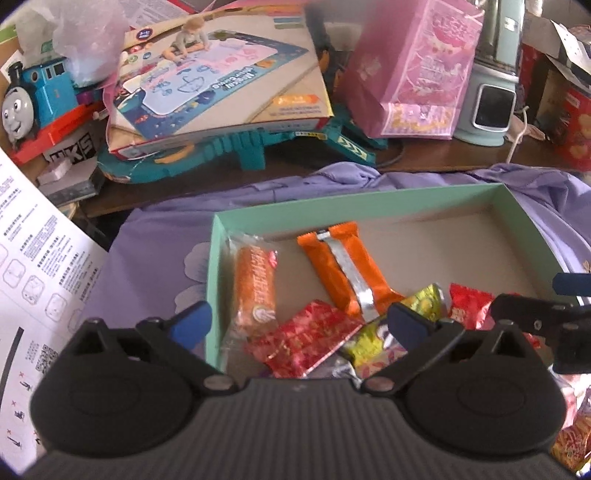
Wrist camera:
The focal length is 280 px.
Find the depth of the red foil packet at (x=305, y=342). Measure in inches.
The red foil packet at (x=305, y=342) sits about 8.0 inches away.
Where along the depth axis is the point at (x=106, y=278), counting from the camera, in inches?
It's roughly 11.6 inches from the lens.
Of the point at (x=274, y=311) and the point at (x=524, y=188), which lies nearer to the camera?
The point at (x=274, y=311) is closer.
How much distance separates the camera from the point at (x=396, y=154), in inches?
16.7 inches from the camera.
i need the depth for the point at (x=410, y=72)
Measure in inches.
I'd say 12.2 inches.
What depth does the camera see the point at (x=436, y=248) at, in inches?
Close to 11.9 inches.
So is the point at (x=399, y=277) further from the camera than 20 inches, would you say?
no
